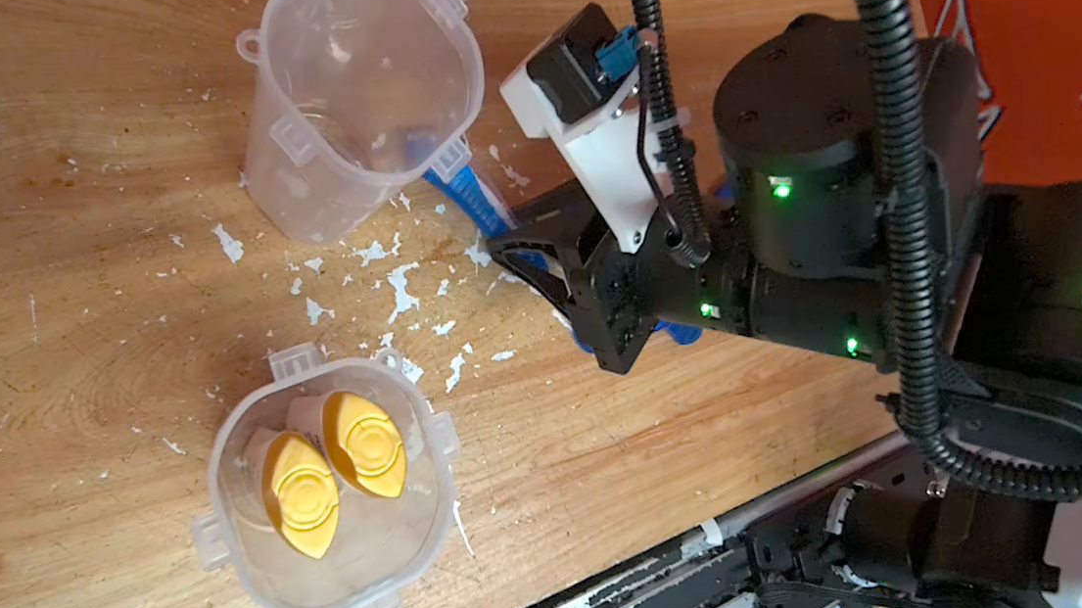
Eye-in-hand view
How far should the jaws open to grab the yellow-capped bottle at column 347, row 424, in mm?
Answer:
27 mm
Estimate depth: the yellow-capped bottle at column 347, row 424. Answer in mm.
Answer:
237 mm
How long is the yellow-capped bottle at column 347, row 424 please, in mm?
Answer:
45 mm
